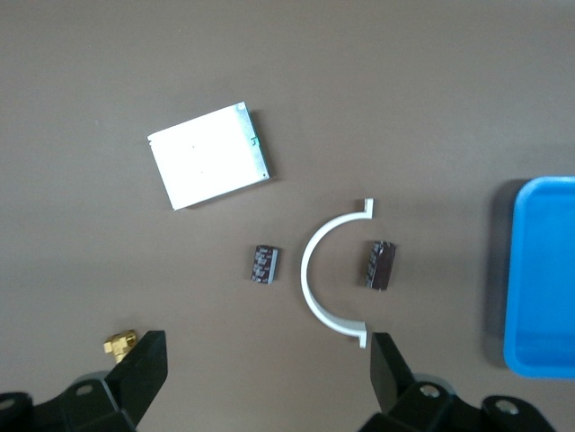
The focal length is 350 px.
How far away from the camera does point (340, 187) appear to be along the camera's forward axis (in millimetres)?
470

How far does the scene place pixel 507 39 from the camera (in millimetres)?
440

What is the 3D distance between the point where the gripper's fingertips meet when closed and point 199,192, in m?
0.310

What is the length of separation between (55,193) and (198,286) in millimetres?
240

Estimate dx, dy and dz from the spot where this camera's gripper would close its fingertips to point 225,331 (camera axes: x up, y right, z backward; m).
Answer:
(-0.098, -0.082, -0.336)

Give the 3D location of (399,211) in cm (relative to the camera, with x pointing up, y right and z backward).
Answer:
(1.1, 14.7, -47.0)

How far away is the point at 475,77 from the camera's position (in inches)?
17.59

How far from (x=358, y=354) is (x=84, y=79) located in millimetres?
536

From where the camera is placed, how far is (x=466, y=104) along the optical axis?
45.1 cm

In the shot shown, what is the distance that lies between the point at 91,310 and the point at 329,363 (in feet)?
1.164

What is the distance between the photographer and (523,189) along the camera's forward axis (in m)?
0.431

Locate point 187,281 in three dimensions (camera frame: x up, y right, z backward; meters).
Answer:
(-0.087, -0.146, -0.494)

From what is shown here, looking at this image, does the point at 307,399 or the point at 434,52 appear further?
the point at 307,399

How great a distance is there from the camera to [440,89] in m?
0.450

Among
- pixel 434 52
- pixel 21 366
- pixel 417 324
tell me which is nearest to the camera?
pixel 434 52

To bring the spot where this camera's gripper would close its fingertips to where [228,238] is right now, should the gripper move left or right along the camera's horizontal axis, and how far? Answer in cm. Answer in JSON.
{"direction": "left", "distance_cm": 7.5}

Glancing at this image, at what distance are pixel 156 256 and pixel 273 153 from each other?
219mm

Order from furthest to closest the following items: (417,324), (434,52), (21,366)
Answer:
1. (21,366)
2. (417,324)
3. (434,52)

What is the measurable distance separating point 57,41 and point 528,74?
0.621 metres

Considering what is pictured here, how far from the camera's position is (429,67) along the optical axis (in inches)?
17.63

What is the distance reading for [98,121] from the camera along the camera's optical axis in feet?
1.553

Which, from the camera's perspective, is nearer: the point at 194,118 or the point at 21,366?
the point at 194,118

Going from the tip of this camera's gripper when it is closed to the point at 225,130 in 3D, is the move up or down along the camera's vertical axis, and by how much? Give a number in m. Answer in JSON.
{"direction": "up", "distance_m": 0.172}

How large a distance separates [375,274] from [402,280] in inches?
2.05

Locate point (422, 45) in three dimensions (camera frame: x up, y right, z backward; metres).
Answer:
(0.224, 0.170, -0.445)

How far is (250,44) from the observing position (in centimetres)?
45.4

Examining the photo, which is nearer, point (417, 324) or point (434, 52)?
point (434, 52)
